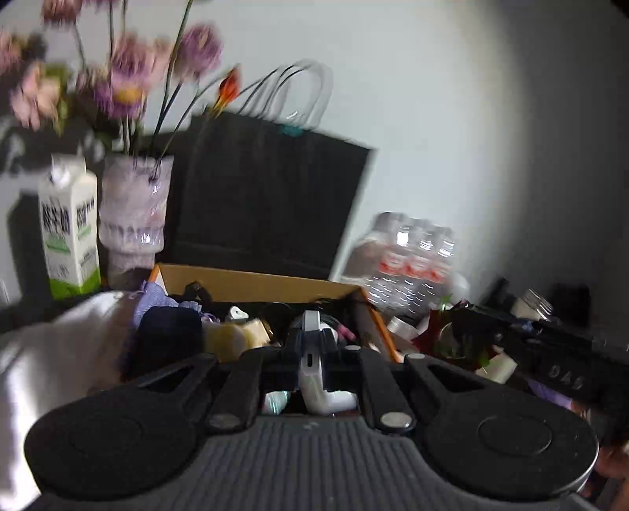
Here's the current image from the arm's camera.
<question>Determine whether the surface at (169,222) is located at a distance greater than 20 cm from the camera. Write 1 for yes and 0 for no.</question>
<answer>1</answer>
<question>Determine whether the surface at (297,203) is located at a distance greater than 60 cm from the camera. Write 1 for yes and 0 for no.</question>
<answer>0</answer>
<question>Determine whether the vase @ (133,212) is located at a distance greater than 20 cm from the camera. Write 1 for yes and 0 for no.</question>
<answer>1</answer>
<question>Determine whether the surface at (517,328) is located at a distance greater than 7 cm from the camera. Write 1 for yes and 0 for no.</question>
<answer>1</answer>
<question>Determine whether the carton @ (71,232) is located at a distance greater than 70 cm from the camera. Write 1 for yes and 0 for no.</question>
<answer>0</answer>
